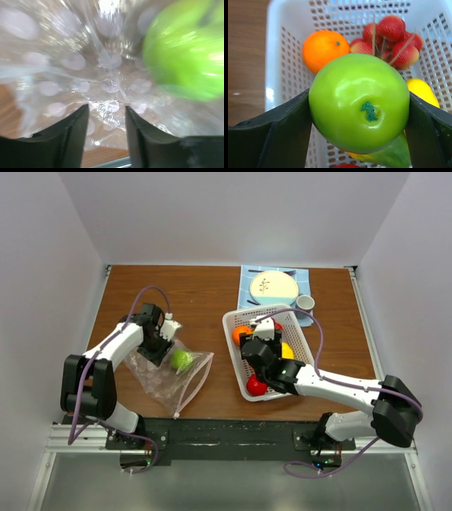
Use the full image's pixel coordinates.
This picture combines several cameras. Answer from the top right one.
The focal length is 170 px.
Measured along the approach axis, the fingertips are short of the lemon located at column 423, row 91 by 2 inches.
With the gripper as reference, the white basket located at column 274, row 54 sits to the left.
To bring the tool in line with the lemon located at column 423, row 91, nudge it right.
Right now, the glossy green apple located at column 359, row 102 is 2 inches from the gripper tips.
